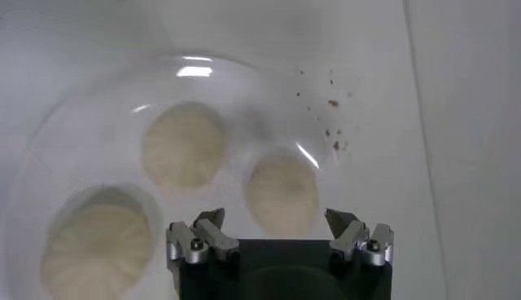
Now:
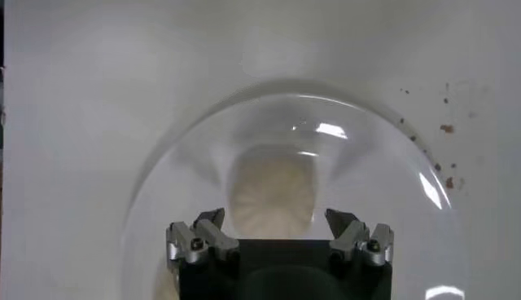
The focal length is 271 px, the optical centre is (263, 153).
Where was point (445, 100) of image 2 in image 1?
[331, 81]
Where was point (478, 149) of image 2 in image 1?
[356, 121]
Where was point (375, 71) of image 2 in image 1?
[276, 52]
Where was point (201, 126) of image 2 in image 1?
[114, 77]
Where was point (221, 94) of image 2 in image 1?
[137, 56]
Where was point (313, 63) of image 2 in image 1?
[224, 39]
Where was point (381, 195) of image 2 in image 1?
[282, 151]
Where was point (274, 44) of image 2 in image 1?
[190, 19]
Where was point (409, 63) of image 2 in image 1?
[302, 50]
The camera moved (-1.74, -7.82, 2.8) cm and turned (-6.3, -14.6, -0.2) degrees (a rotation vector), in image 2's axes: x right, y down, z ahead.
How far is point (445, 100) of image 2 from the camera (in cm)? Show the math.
Match in image 1: (331, 81)
Lens distortion: small
Corrected for the turn = (331, 81) rotated by (6.3, 14.6, 0.2) degrees = (416, 38)
Parallax in y = 38 − 100 = -62 px
Pixels from centre = 38 − 153 = -115 px
Depth = (focal length × move down − pixels from centre × move ahead) ÷ parallax = (271 × (-7.82) − (-115) × 2.8) ÷ (-62) = (-2119.22 − (-322)) ÷ (-62) = -1797.22 ÷ (-62) = 29.0 cm
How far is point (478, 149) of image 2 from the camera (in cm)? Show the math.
Match in image 1: (356, 121)
Lens distortion: small
Corrected for the turn = (356, 121) rotated by (6.3, 14.6, 0.2) degrees = (446, 84)
Parallax in y = 84 − 149 = -65 px
Pixels from centre = 84 − 153 = -69 px
Depth = (focal length × move down − pixels from centre × move ahead) ÷ parallax = (271 × (-7.82) − (-69) × 2.8) ÷ (-65) = (-2119.22 − (-193.2)) ÷ (-65) = -1926.02 ÷ (-65) = 29.6 cm
